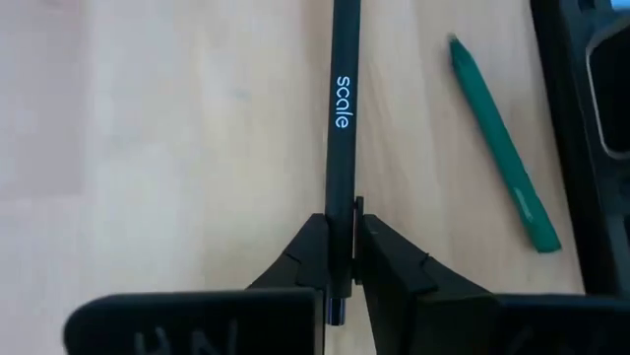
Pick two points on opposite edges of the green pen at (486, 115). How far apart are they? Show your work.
Real size ≈ 9.0 cm
Edge pixels: (450, 37), (550, 251)
Apparent size = sqrt((550 - 450)^2 + (251 - 37)^2) = 236 px
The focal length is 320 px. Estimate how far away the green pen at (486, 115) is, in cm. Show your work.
Depth = focal length * real size / apparent size = 320 * 9.0 / 236 = 12.2 cm
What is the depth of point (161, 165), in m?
0.129
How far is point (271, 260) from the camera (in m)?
0.123
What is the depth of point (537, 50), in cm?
13.2
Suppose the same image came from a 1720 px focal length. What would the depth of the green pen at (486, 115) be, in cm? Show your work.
Depth = focal length * real size / apparent size = 1720 * 9.0 / 236 = 65.6 cm
